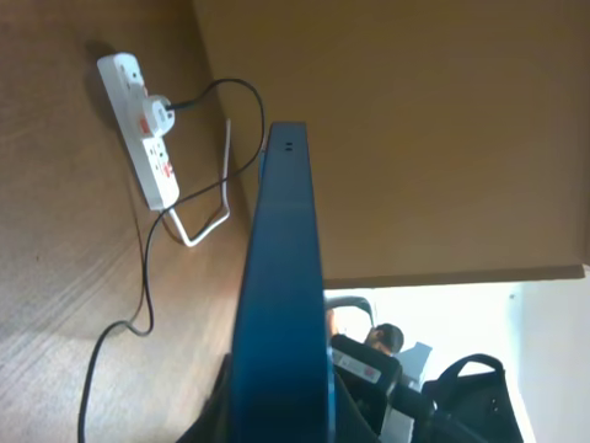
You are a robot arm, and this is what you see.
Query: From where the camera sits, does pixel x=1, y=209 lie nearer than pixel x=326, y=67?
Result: Yes
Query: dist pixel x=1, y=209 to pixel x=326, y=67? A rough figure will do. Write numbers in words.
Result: Six hundred fifty-two millimetres
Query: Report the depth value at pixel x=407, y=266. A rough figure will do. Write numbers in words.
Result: Nine hundred ninety-nine millimetres
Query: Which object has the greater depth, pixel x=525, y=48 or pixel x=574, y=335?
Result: Pixel x=574, y=335
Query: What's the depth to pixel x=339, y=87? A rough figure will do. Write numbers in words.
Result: Eight hundred thirty-two millimetres
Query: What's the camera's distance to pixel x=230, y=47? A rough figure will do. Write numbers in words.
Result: Eight hundred thirty-three millimetres
